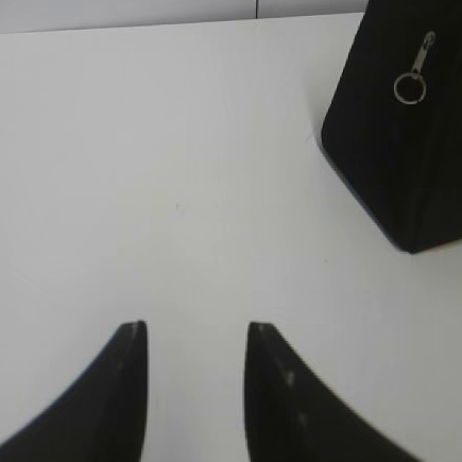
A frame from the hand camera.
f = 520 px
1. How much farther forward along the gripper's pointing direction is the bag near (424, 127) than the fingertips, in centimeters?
about 27.6 centimeters
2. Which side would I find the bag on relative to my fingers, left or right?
right
